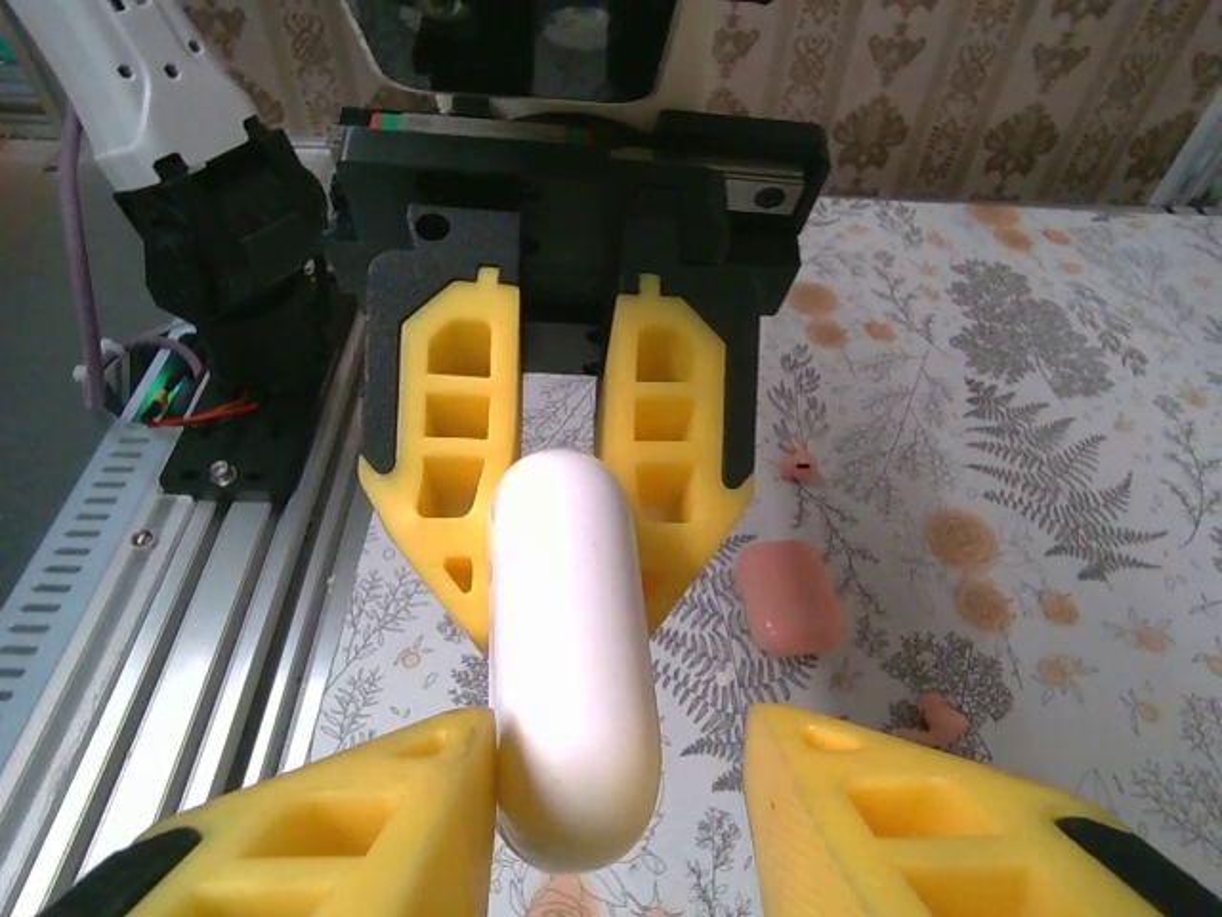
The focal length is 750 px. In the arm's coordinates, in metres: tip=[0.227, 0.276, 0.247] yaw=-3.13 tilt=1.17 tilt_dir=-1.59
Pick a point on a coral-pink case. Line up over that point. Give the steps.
Coral-pink case: at (789, 595)
Spot straight below the gripper: (626, 742)
Offset right in the picture ~ 0.097 m
Offset up in the picture ~ 0.151 m
Picture right, in the arm's axes = (cos(yaw), sin(yaw)) = (cos(-3.13), sin(-3.13)) = (-1.000, -0.012)
Picture up, in the arm's axes = (-sin(yaw), cos(yaw)) = (0.012, -1.000)
Move = offset right * picture right + offset up * picture up = 0.097 * (-1.000, -0.012) + 0.151 * (0.012, -1.000) = (-0.095, -0.152) m
Goal = tip + move = (0.227, 0.276) + (-0.095, -0.152) = (0.132, 0.124) m
Length of the move = sqrt((-0.095)**2 + (-0.152)**2) = 0.179 m
Lined up already (within 0.02 m)? 0.179 >= 0.02, so no
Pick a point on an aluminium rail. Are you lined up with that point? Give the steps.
Aluminium rail: at (210, 574)
Spot straight below the gripper: (626, 742)
Offset right in the picture ~ -0.191 m
Offset up in the picture ~ 0.173 m
Picture right, in the arm's axes = (cos(yaw), sin(yaw)) = (cos(-3.13), sin(-3.13)) = (-1.000, -0.012)
Picture up, in the arm's axes = (-sin(yaw), cos(yaw)) = (0.012, -1.000)
Move = offset right * picture right + offset up * picture up = -0.191 * (-1.000, -0.012) + 0.173 * (0.012, -1.000) = (0.193, -0.171) m
Goal = tip + move = (0.227, 0.276) + (0.193, -0.171) = (0.420, 0.105) m
Length of the move = sqrt(0.193**2 + (-0.171)**2) = 0.258 m
Lined up (within 0.02 m)? 0.258 >= 0.02, so no
